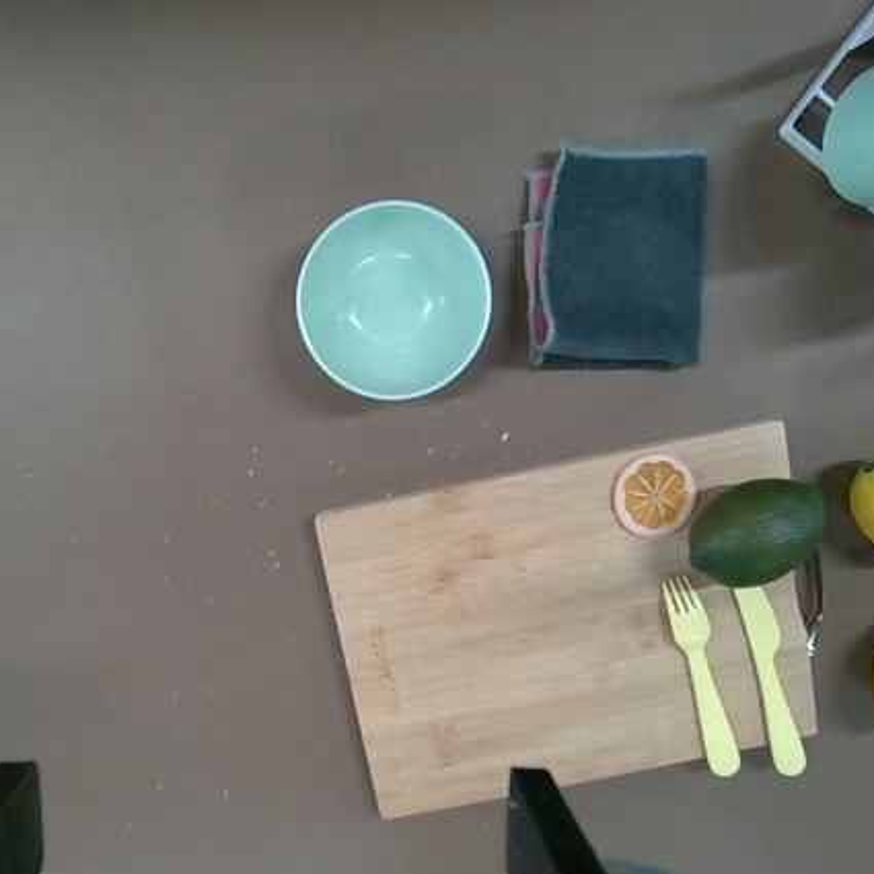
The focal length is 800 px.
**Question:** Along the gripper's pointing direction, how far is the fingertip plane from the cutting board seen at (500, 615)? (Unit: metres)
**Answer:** 0.392

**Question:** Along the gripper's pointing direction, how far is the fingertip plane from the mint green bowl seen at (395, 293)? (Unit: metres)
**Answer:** 0.380

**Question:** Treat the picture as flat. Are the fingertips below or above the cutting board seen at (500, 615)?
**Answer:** Below.

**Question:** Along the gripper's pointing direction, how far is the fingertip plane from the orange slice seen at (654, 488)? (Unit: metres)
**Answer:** 0.380

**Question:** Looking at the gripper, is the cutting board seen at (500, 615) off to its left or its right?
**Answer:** right

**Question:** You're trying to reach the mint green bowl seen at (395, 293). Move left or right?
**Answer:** right

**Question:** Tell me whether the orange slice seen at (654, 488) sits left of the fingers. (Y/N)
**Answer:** N.

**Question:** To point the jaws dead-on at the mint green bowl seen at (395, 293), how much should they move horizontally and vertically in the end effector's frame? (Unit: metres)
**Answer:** right: 0.055, then up: 0.151

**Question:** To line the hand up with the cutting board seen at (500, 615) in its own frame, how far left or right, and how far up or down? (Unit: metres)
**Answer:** right: 0.132, then down: 0.070

